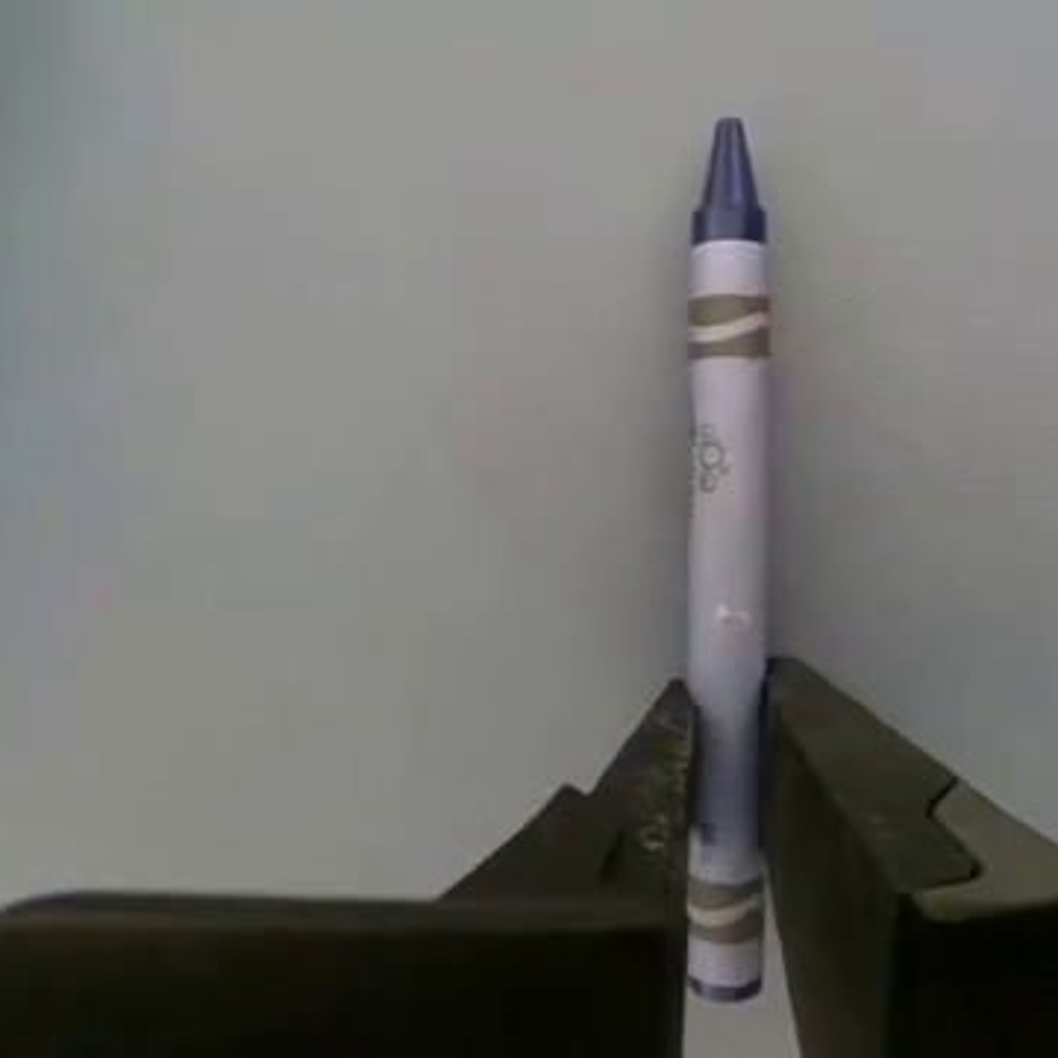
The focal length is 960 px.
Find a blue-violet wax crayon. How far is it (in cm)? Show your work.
Pixel: (724, 504)
Edges: (725, 1000), (732, 119)
Apparent size = sqrt((732 - 725)**2 + (1000 - 119)**2) = 881 px
Actual size ~ 9.1 cm
Depth = focal length * actual size / apparent size = 960 * 9.1 / 881 = 9.9 cm
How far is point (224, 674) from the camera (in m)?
0.115
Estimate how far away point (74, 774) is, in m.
0.118
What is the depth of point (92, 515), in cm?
11.5
